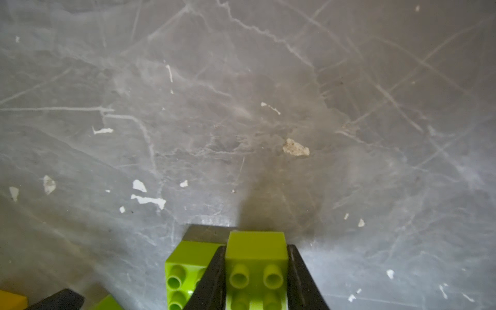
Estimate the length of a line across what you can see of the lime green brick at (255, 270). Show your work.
Physical span ≈ 2.8 cm
Opposite edges: (226, 270), (287, 270)
Span in the image = 287 - 226 = 61 px
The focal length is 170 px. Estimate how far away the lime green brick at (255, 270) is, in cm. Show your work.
Depth = focal length · physical span / span in the image = 170 · 2.8 / 61 = 7.8 cm
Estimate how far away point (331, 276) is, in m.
0.115
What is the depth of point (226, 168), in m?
0.110
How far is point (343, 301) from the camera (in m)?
0.116
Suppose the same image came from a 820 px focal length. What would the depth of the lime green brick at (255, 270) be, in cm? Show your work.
Depth = focal length · physical span / span in the image = 820 · 2.8 / 61 = 37.6 cm
